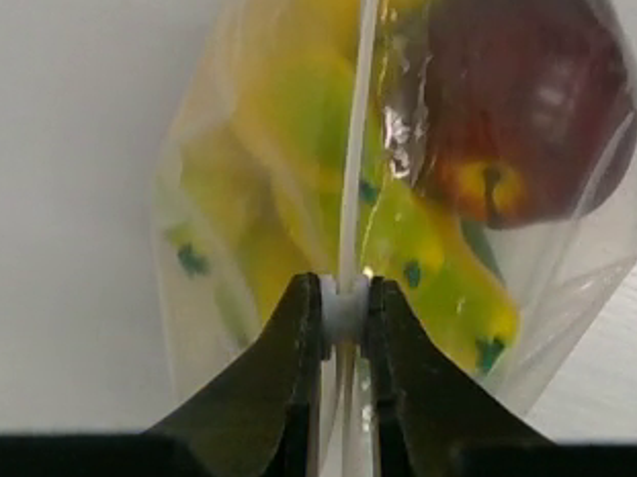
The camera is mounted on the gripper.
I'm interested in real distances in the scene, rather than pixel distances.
Question: What distance separates the point at 144,361 from the point at 373,338? Roughly is fine.
Answer: About 26cm.

Question: What is the distance between the camera and the point at 601,289? Roughly is fine.
Answer: About 34cm.

Question: how far the point at 601,289 from the point at 318,297
Roughly is fine.
Answer: About 24cm.

Question: Which lies at the greater depth: the point at 17,138 or the point at 318,297?
Answer: The point at 17,138.

Question: Does the point at 373,338 or the point at 566,422 sit farther from the camera?
Answer: The point at 566,422.

